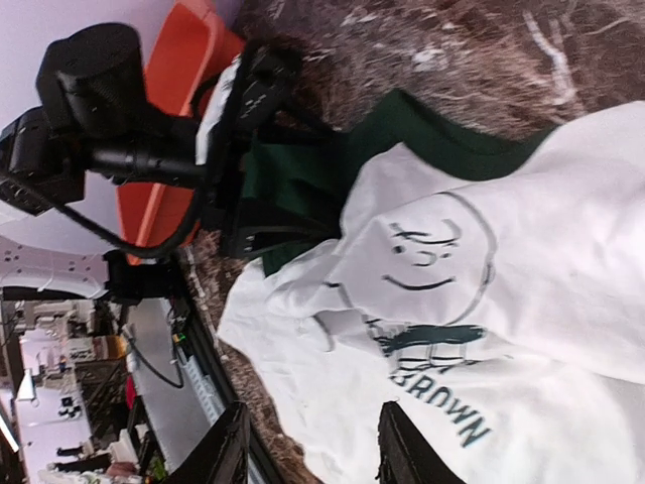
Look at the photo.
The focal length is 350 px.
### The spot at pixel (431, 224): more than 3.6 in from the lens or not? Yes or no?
Yes.

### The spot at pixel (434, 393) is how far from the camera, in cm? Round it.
It's about 24 cm away.

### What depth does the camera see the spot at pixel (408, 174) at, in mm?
Roughly 238 mm from the viewpoint.

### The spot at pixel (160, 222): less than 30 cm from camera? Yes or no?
No.

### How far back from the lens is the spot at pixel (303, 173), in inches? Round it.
13 in from the camera.

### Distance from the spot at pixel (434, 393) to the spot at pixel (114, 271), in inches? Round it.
Around 19 in, point to point.

